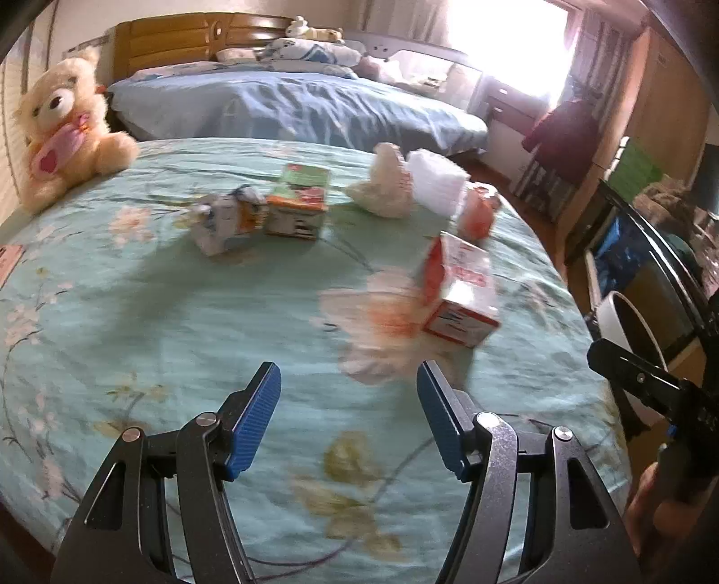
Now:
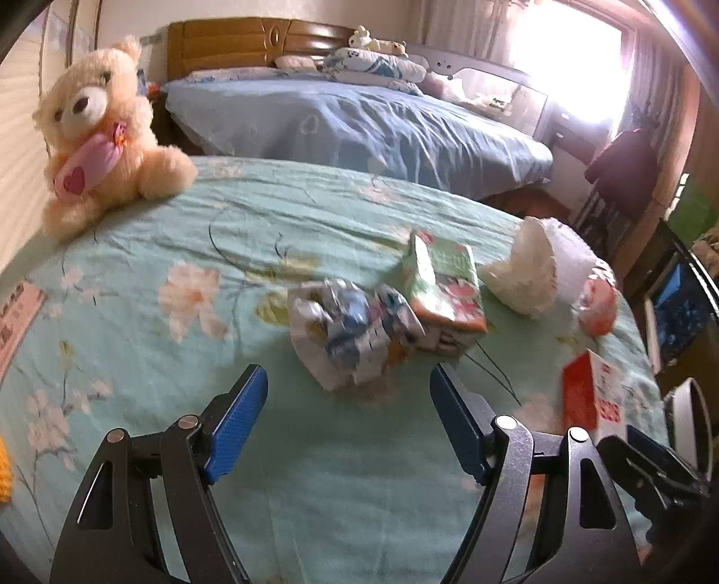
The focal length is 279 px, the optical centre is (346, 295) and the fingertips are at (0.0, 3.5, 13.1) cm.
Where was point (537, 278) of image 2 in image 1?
[385, 182]
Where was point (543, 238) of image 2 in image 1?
[393, 155]
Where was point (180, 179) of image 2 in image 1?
[127, 155]
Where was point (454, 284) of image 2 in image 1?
[308, 189]
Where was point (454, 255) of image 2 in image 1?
[316, 175]
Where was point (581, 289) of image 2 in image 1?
[455, 201]
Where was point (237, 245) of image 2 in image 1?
[165, 192]
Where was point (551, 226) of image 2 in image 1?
[419, 154]
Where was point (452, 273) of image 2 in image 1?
[309, 184]
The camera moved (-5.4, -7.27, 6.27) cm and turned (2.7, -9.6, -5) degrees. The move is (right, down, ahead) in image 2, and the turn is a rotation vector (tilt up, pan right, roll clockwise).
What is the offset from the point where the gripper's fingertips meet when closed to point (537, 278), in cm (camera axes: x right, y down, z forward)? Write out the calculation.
In image 1: (385, 182)
Lens distortion: too large to triangulate
Estimated depth ≈ 16.6 cm
Right of the camera ≈ 13.8 cm
Down from the camera ≈ -1.2 cm
From the fingertips = (right, down, depth) − fingertips = (13.8, -1.2, 16.6) − (0.0, 3.5, 13.1) = (13.8, -4.7, 3.5) cm
Would closing now pinch that exact spot? no
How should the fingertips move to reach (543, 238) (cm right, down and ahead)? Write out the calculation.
In image 1: (393, 155)
Lens distortion: too large to triangulate
Estimated depth ≈ 16.9 cm
Right of the camera ≈ 14.9 cm
Down from the camera ≈ -4.3 cm
From the fingertips = (right, down, depth) − fingertips = (14.9, -4.3, 16.9) − (0.0, 3.5, 13.1) = (14.9, -7.8, 3.8) cm
Would closing now pinch that exact spot? no
